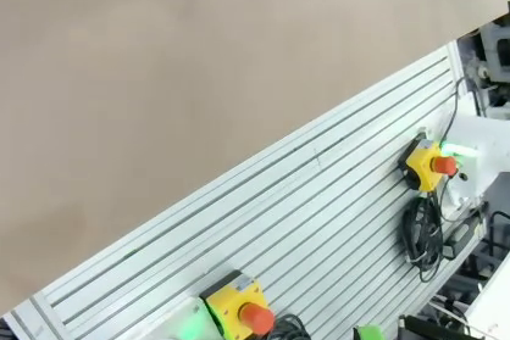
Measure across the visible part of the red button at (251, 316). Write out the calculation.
Physical span ≈ 5.1 cm
Opposite edges: (239, 310), (272, 326)
Span in pixels = sqrt((272 - 239)^2 + (326 - 310)^2) = 37 px
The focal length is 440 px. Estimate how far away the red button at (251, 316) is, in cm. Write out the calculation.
Depth = focal length * physical span / span in pixels = 440 * 5.1 / 37 = 60.6 cm
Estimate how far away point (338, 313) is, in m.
0.839
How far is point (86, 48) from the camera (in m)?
0.361
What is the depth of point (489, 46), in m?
2.281
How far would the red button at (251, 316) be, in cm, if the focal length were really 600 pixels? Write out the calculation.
Depth = focal length * physical span / span in pixels = 600 * 5.1 / 37 = 82.7 cm
